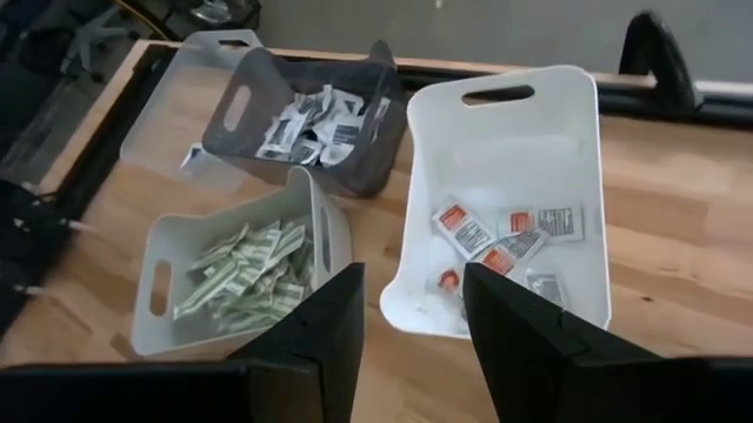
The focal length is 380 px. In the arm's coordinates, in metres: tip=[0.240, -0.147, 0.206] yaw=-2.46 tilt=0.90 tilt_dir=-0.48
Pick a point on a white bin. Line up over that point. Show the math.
White bin: at (506, 176)
Going straight down, the gripper lands at: (527, 348)
Gap right in the picture ≈ 0.004 m
Gap up in the picture ≈ 0.145 m
Picture right, in the arm's axes = (cos(yaw), sin(yaw)) = (cos(-2.46), sin(-2.46)) = (-0.777, -0.630)
Picture up, in the arm's axes = (-sin(yaw), cos(yaw)) = (0.630, -0.777)
Move = gap right × picture right + gap up × picture up = 0.004 × (-0.777, -0.630) + 0.145 × (0.630, -0.777) = (0.088, -0.115) m
Target = tip + move = (0.240, -0.147) + (0.088, -0.115) = (0.328, -0.262) m
Length of the move = √(0.088² + (-0.115)²) = 0.145 m
Lined up before the move (within 0.02 m)? 0.145 ≥ 0.02, so no
